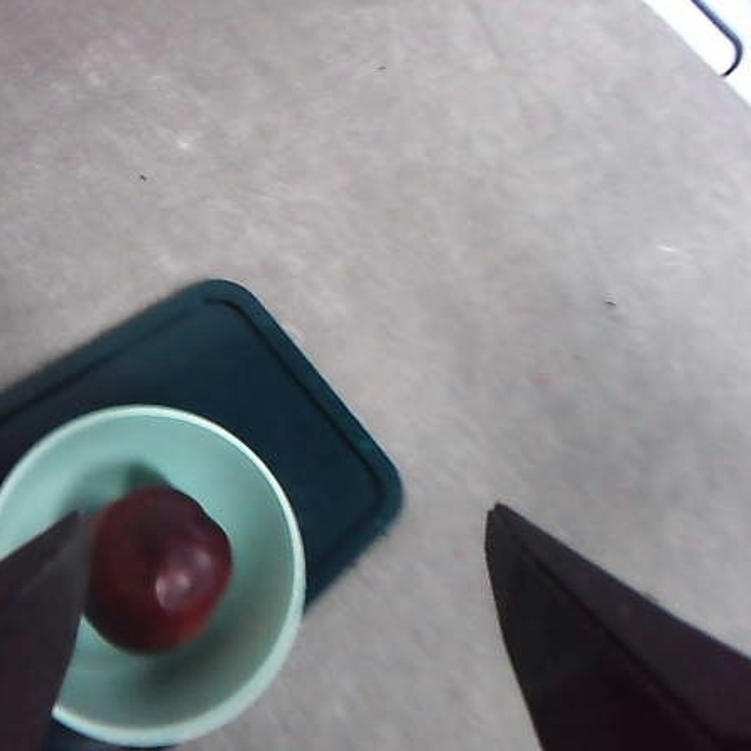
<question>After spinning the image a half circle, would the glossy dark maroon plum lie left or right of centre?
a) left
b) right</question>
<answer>b)</answer>
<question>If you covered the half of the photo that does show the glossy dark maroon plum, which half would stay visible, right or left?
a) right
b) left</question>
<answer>a)</answer>
